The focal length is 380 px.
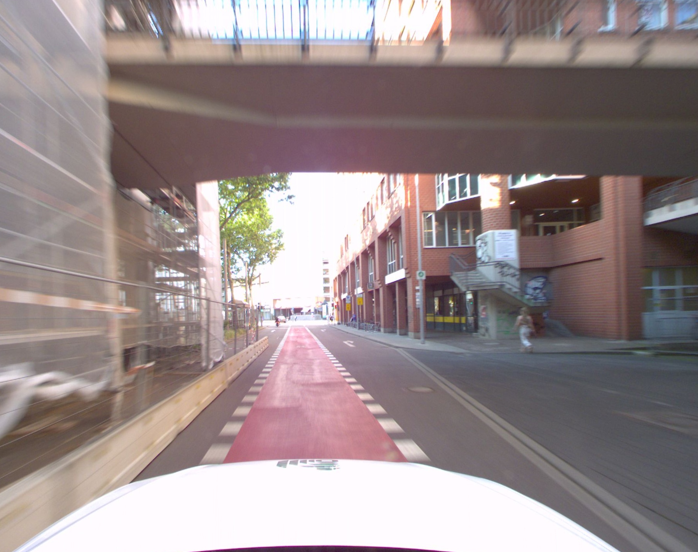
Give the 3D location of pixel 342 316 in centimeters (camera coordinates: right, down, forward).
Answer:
(-128, 619, 5766)

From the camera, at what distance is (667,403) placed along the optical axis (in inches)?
262

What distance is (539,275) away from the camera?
71.0ft

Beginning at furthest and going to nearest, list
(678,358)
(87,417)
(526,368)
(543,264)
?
(543,264)
(678,358)
(526,368)
(87,417)

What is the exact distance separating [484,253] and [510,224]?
5.26 metres

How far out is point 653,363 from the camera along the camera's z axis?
11.2 metres

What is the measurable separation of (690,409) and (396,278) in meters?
20.4

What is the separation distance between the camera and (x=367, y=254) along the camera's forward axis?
37.9m

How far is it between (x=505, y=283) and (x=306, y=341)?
38.1ft

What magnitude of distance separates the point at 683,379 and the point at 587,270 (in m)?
11.5

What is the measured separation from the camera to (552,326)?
20.2m

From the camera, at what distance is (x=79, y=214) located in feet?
14.3

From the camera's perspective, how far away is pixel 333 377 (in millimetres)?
9402

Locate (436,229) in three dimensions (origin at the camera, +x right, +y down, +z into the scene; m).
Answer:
(4.93, -2.62, 23.50)

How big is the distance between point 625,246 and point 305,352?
45.4 ft

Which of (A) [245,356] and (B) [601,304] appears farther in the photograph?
(B) [601,304]

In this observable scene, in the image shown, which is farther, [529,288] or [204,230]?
[529,288]

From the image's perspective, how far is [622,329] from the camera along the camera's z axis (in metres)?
17.0

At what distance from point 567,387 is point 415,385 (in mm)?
2951

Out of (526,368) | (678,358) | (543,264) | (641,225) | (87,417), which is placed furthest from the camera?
(543,264)

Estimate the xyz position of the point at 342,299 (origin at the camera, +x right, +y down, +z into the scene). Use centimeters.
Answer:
(-135, 367, 5788)

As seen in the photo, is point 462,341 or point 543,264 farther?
point 543,264

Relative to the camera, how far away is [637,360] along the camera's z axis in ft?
39.4
